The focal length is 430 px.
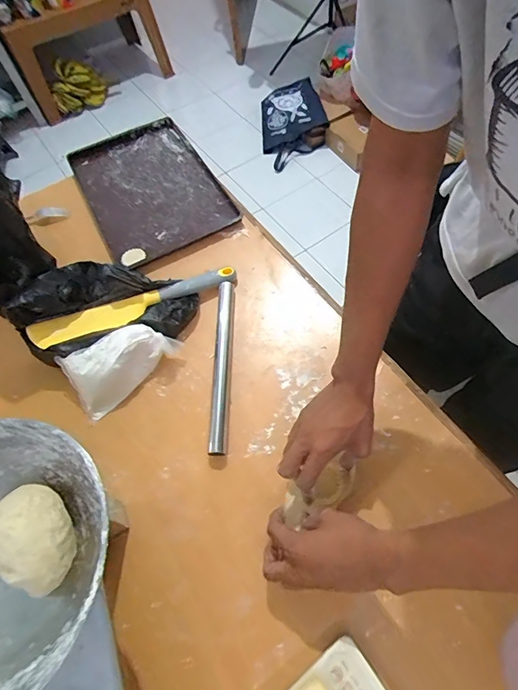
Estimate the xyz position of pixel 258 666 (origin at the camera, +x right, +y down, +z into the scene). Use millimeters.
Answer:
(2, 341, 495)

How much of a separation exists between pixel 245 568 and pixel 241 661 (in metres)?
0.086

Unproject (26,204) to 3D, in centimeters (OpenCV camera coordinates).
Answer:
(-43.3, -26.8, 81.4)

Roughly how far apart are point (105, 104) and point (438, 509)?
98.06 inches

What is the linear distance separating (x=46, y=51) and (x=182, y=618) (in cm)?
228.5

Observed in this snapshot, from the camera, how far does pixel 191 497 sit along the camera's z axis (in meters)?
0.584

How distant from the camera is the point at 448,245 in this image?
0.526 meters

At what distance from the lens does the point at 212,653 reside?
51.0 centimetres

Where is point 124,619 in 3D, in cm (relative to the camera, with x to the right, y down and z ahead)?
(-14.9, 30.7, 53.0)

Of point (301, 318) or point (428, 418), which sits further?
point (301, 318)

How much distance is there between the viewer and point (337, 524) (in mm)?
459

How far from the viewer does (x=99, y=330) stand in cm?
65.4

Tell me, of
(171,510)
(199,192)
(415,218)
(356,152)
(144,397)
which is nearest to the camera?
(415,218)

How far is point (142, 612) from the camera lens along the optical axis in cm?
53.3

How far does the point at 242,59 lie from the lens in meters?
2.413

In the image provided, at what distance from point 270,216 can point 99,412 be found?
1340 millimetres

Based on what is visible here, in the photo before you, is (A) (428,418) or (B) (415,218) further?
(A) (428,418)

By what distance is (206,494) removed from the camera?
584mm

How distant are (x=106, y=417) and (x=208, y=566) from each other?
0.245m

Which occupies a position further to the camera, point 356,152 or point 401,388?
point 356,152

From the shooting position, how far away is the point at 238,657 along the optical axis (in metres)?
0.504

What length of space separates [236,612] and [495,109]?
56.2 cm

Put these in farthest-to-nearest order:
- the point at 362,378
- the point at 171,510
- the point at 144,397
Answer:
1. the point at 144,397
2. the point at 171,510
3. the point at 362,378
